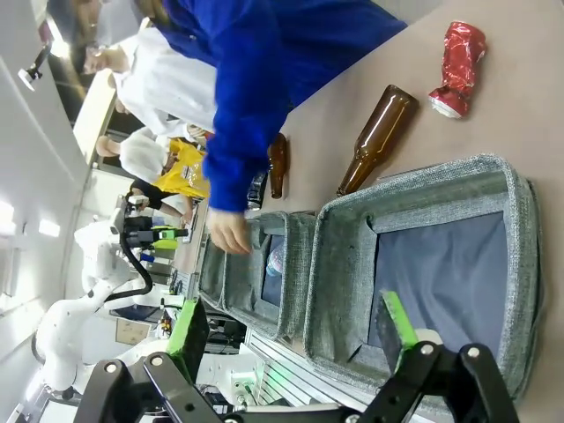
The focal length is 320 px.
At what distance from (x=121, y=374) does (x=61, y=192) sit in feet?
16.226

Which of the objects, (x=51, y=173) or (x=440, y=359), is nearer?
(x=440, y=359)

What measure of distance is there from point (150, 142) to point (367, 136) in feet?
7.806

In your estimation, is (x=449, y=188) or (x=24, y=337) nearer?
(x=449, y=188)

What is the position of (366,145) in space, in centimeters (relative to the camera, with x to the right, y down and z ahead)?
(12.4, -10.6, 45.1)

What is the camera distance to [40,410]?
2579 mm

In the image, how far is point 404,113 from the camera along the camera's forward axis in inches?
16.45

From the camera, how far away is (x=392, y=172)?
45.2 cm

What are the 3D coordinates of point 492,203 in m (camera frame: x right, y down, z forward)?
(0.217, -0.015, 0.279)

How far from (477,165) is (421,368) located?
8.52 inches

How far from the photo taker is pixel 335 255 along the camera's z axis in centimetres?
45.4

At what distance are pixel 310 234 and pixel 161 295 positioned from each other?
2.288 m

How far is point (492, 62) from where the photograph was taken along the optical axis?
1.000 ft

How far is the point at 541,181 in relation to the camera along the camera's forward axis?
0.239 m

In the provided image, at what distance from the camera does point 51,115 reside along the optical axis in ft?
9.669

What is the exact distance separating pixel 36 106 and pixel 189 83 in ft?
8.808

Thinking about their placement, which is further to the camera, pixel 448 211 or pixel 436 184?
pixel 448 211

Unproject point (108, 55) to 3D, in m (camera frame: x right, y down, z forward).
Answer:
(-0.714, -0.670, 1.053)

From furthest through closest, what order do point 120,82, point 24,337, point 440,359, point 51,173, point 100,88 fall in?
point 100,88 → point 51,173 → point 24,337 → point 120,82 → point 440,359

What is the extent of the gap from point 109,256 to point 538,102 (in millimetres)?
1007

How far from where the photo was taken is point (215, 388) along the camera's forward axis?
95.4cm

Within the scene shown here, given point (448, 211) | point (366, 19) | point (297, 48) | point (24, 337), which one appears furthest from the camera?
point (24, 337)

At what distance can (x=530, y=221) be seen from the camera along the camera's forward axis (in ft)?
0.667
